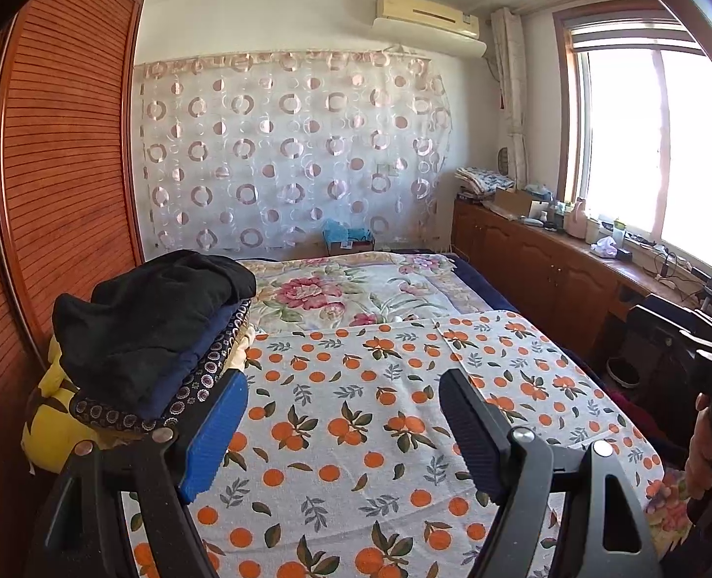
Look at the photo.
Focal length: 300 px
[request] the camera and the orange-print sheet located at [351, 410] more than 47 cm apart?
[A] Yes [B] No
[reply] B
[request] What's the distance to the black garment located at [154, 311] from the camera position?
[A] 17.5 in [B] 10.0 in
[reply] B
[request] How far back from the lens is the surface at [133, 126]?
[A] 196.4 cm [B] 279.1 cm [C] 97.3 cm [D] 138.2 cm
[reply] D
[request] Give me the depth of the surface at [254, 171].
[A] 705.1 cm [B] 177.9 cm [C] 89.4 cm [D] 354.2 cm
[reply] B
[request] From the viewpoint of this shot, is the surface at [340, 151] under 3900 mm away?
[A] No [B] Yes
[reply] B
